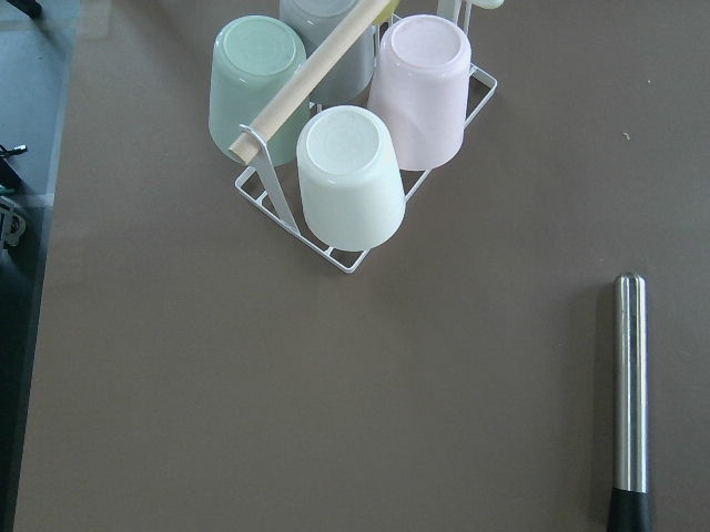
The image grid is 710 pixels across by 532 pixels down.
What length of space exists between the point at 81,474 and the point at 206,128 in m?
0.319

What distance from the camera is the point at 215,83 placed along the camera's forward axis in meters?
0.332

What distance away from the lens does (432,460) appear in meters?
0.415

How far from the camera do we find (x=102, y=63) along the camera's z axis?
0.506 m

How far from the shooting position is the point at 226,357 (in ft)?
1.435

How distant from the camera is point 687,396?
1.387ft

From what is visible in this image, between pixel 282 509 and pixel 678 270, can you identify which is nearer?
pixel 282 509

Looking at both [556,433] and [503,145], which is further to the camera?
[503,145]

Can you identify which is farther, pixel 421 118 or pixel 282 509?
pixel 282 509

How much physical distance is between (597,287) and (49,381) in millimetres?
474

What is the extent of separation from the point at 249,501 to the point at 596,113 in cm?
46.0

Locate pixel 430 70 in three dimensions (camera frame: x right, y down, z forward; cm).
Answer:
(4.6, -12.1, 31.3)

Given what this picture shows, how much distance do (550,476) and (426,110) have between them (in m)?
0.299

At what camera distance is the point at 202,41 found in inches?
20.10

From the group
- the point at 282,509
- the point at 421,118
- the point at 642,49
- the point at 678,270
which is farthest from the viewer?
the point at 642,49

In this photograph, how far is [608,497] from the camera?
0.406 metres

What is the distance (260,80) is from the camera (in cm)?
31.5

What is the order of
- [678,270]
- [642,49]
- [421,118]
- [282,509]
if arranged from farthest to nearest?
[642,49]
[678,270]
[282,509]
[421,118]

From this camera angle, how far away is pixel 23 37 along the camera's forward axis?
1.527m

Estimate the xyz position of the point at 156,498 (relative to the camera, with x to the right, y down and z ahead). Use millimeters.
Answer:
(-159, 183, 412)

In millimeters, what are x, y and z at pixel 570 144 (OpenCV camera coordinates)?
(199, -115, 477)

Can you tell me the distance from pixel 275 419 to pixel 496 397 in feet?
0.600

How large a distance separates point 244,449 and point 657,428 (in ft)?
1.101
